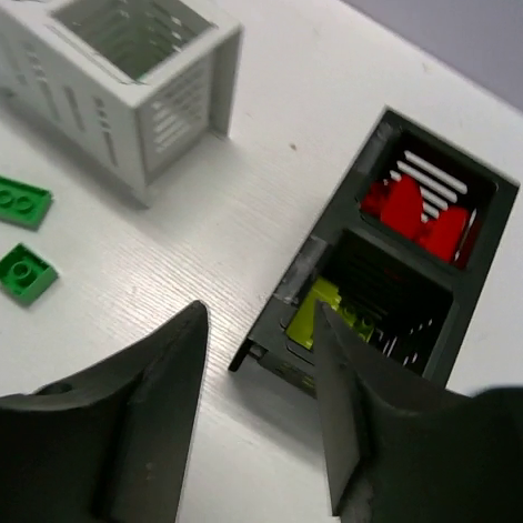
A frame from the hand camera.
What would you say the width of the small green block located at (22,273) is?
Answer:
I'd put it at 3.7 cm.
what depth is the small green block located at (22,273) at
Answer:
The small green block located at (22,273) sits about 33.1 cm away.
